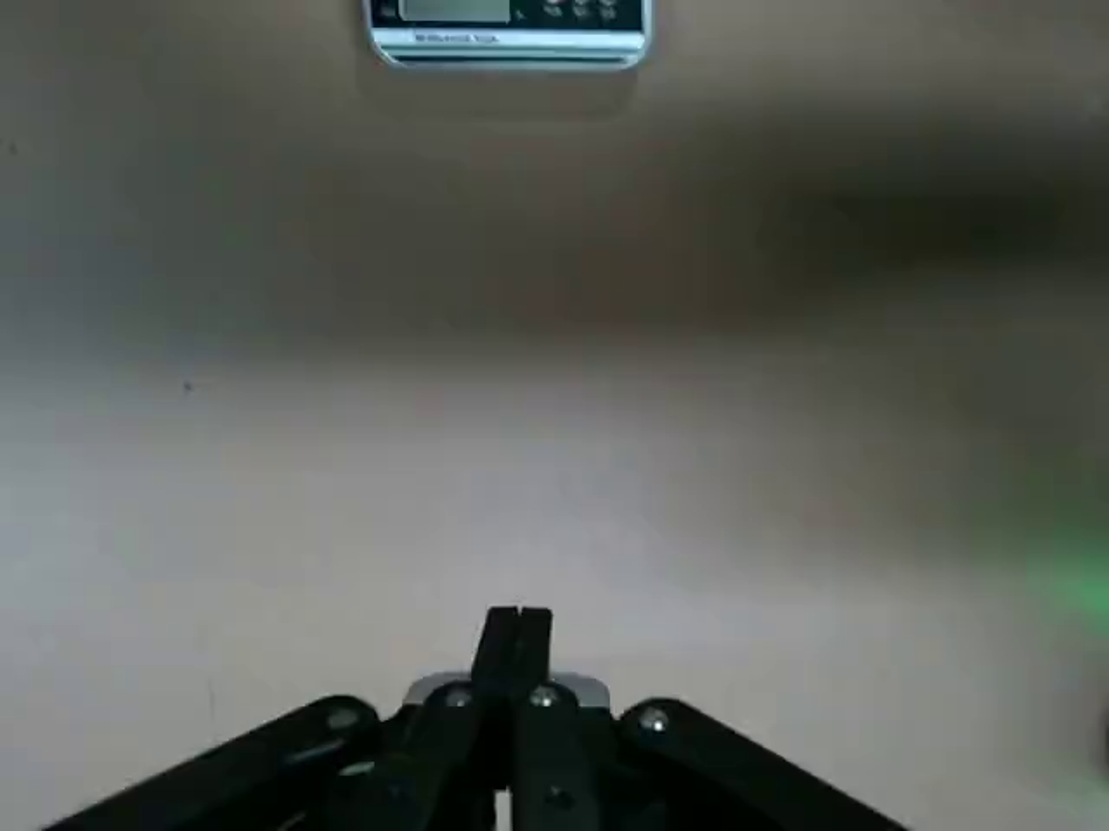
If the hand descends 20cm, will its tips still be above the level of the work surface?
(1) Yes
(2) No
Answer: 1
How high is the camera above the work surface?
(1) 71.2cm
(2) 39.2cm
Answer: 2
